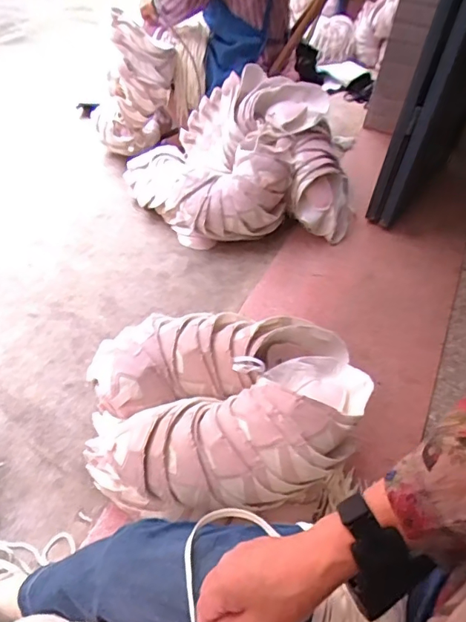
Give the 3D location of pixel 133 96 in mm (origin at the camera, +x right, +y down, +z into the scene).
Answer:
(-329, -707, 1575)

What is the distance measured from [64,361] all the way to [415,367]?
33.62 inches

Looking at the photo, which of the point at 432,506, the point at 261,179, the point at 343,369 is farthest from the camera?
the point at 261,179

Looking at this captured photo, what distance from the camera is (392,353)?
47.24 inches

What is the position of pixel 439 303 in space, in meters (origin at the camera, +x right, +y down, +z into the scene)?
(0.577, -0.020, 1.333)

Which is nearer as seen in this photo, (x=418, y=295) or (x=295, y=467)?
(x=295, y=467)

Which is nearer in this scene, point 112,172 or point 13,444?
point 13,444

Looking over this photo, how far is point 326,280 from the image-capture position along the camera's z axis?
137.1 centimetres

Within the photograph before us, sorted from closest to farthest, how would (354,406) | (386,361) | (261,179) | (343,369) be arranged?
1. (354,406)
2. (343,369)
3. (386,361)
4. (261,179)

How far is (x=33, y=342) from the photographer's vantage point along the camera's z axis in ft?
3.92

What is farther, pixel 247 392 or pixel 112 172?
pixel 112 172

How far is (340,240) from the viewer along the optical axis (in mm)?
1496

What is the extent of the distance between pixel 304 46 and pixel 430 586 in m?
1.88

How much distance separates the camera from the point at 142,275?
137.5 centimetres

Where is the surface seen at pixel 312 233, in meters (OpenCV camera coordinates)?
(0.247, -0.242, 1.492)

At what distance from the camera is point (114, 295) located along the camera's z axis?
1.31 meters

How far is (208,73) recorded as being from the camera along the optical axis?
5.325 ft

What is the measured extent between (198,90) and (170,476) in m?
1.42

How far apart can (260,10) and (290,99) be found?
1.112 ft

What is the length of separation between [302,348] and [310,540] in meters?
0.60

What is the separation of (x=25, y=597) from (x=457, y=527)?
580 millimetres

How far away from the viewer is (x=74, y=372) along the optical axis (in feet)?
3.66

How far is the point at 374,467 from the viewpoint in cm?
98.9
